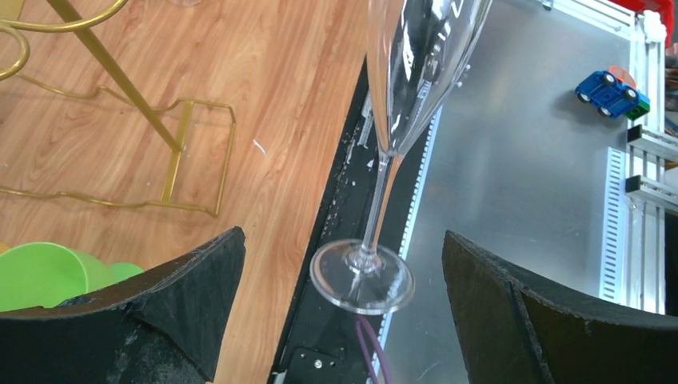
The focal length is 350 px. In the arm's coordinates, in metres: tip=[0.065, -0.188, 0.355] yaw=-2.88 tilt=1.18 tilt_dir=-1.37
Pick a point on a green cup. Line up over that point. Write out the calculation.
Green cup: pixel (50, 274)
Going straight down, the gripper lands at: (300, 276)
Offset right in the image ≈ -0.247 m
Offset up in the image ≈ -0.009 m
Image right, in the arm's axes = (cos(yaw), sin(yaw)) = (cos(-2.88), sin(-2.88)) = (-0.966, -0.259)
Image up, in the arm's axes = (-sin(yaw), cos(yaw)) = (0.259, -0.966)
Move = offset right × image right + offset up × image up = -0.247 × (-0.966, -0.259) + (-0.009) × (0.259, -0.966) = (0.236, 0.073) m
New position = tip + move = (0.065, -0.188) + (0.236, 0.073) = (0.301, -0.115) m
Distance to move = √(0.236² + 0.073²) = 0.247 m
Lined up to begin with (within 0.02 m)? 0.247 ≥ 0.02, so no
